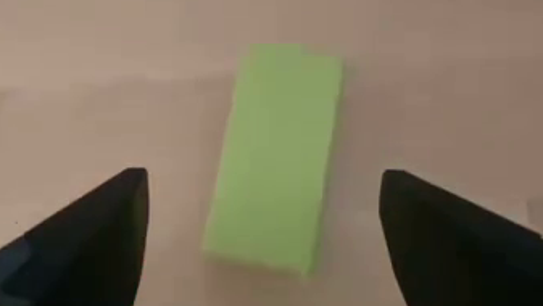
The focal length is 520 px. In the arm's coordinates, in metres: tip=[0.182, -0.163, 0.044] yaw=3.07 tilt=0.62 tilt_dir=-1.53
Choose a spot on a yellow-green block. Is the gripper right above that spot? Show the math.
Yellow-green block: at (273, 174)
Spot straight below the gripper: (270, 194)
Error right in the picture ≈ 0.001 m
Error up in the picture ≈ 0.005 m
Picture right, in the arm's axes = (cos(yaw), sin(yaw)) = (cos(3.07), sin(3.07)) = (-0.997, 0.072)
Picture up, in the arm's axes = (-sin(yaw), cos(yaw)) = (-0.072, -0.997)
Move = error right · picture right + error up · picture up = 0.001 · (-0.997, 0.072) + 0.005 · (-0.072, -0.997) = (-0.001, -0.005) m
New position = tip + move = (0.182, -0.163) + (-0.001, -0.005) = (0.181, -0.168) m
Distance to move = √((-0.001)² + (-0.005)²) = 0.005 m
Lined up (within 0.02 m)? 0.005 < 0.02, so yes
